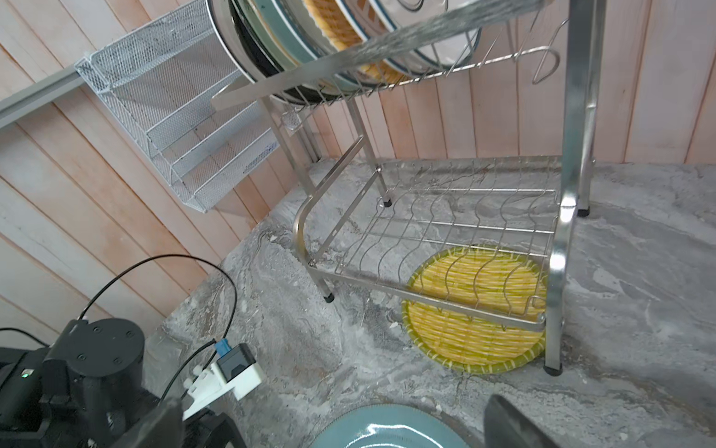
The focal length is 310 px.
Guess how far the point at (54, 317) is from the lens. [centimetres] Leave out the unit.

55.8

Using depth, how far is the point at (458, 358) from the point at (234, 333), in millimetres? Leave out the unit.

381

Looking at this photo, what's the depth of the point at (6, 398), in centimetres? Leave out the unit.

22.5

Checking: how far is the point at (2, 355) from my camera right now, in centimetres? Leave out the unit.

24.6

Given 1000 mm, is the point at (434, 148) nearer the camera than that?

yes

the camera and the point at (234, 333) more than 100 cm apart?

no

